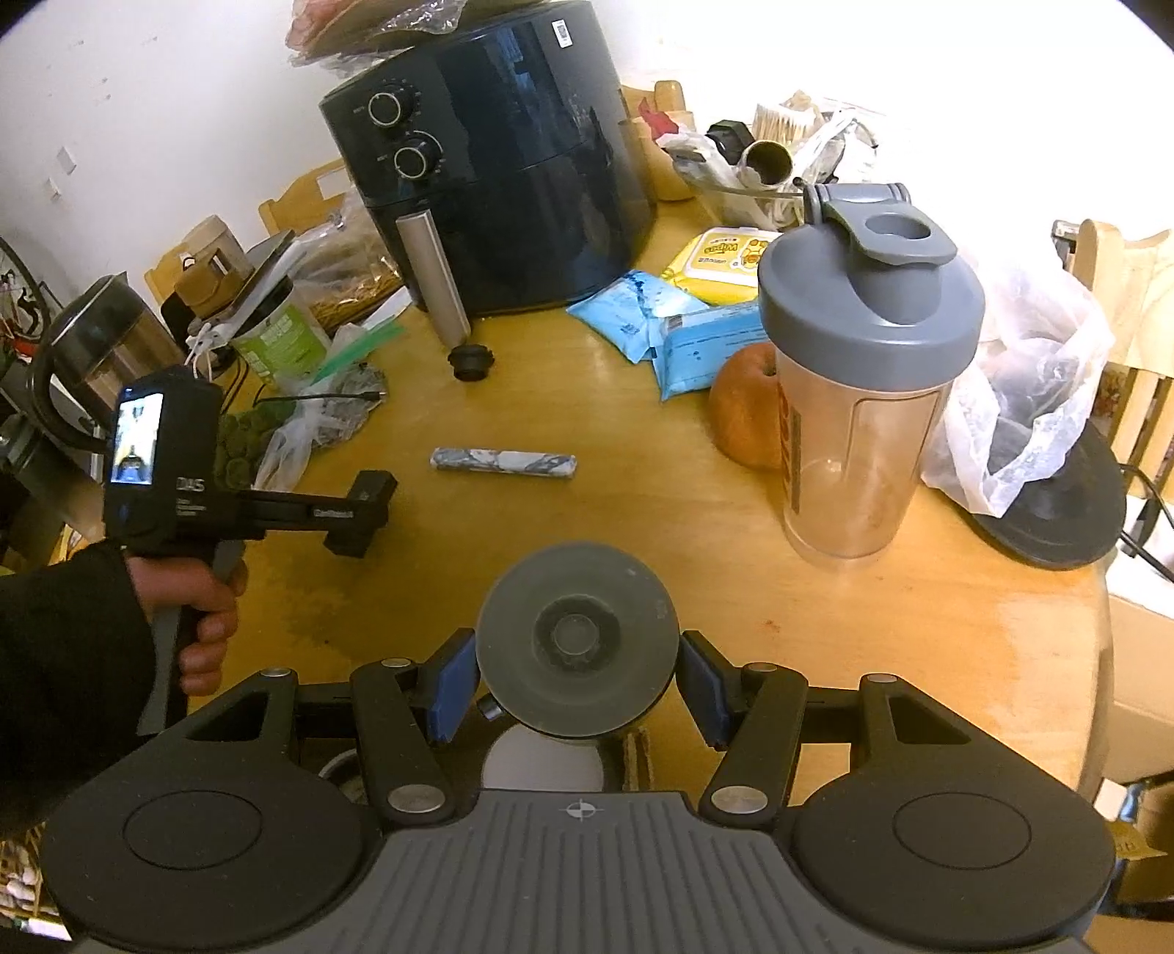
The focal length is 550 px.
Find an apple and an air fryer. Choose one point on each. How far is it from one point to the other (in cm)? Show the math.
Apple: pixel (745, 419), depth ~ 30.5 cm
Air fryer: pixel (507, 184), depth ~ 39.6 cm
Gap in the image plane ~ 26.8 cm
Depth gap = 39.6 - 30.5 = 9.1 cm
Distance = sqrt(gap in the image plane**2 + depth gap**2) = sqrt(26.8**2 + 9.1**2) = 28.3 cm
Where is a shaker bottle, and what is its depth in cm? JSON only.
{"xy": [866, 390], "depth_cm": 16.7}
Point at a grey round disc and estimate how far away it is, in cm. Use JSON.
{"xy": [577, 637], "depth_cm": 12.8}
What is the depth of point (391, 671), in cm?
9.4
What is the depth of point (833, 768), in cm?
21.9
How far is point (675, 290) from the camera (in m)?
0.429
